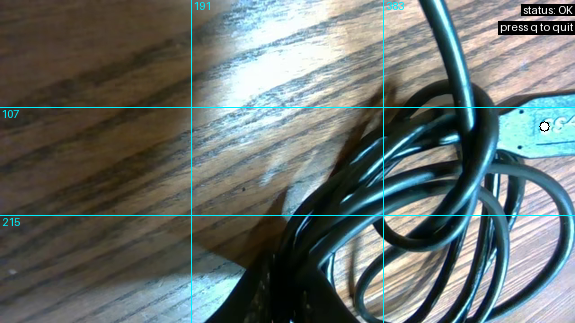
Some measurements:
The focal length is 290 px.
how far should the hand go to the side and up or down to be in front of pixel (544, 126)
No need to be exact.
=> 9cm right / 4cm up
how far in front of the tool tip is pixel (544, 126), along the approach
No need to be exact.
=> 3cm
